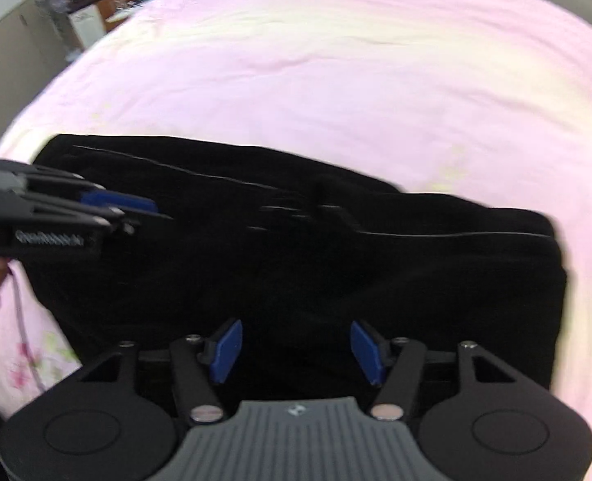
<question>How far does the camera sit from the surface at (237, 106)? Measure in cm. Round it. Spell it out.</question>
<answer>thirty-nine centimetres</answer>
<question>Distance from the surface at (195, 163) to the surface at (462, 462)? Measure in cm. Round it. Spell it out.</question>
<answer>thirty-four centimetres</answer>
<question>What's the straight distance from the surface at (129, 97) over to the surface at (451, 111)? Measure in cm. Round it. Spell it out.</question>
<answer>fifty-four centimetres</answer>
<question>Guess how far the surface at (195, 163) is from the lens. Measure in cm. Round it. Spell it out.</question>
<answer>thirty-two centimetres</answer>
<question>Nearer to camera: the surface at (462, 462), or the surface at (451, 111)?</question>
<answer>the surface at (462, 462)</answer>
